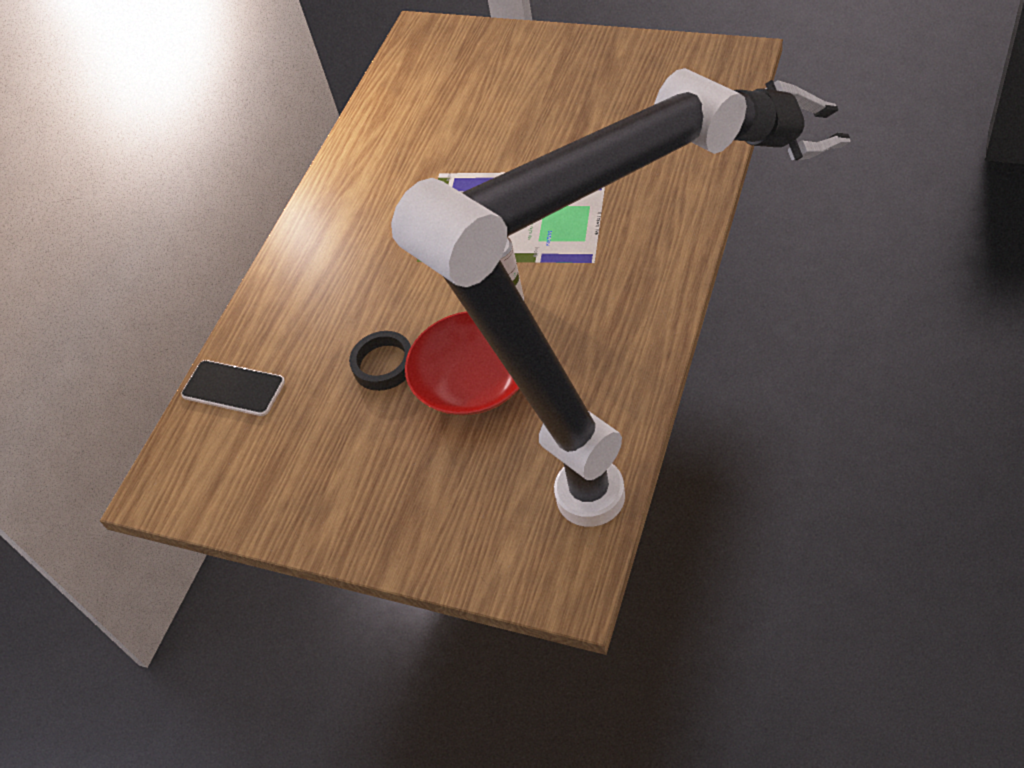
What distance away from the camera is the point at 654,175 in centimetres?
188.7

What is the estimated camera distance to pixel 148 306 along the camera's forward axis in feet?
6.75

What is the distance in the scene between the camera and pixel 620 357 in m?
1.67

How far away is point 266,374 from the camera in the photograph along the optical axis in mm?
1744

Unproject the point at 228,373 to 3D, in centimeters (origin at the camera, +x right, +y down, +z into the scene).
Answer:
(-44.6, -1.7, 175.7)

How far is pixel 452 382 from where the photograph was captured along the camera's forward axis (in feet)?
5.53

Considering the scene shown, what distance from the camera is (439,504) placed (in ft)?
5.13

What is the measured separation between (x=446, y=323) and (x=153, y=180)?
68.1 centimetres

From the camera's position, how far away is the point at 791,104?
4.483 ft

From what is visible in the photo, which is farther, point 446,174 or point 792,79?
point 792,79

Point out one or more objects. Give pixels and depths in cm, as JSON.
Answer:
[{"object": "bowl", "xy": [457, 368], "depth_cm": 169.9}]

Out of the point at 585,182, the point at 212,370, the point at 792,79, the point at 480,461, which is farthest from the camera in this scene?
the point at 792,79

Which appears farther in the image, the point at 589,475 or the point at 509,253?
the point at 509,253

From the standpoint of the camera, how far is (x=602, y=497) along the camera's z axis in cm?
149.1

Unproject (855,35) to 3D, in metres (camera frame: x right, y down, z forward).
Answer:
(0.946, -0.960, 3.074)

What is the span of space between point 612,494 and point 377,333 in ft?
1.57

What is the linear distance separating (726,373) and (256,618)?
1132 millimetres

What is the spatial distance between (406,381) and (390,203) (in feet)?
1.30
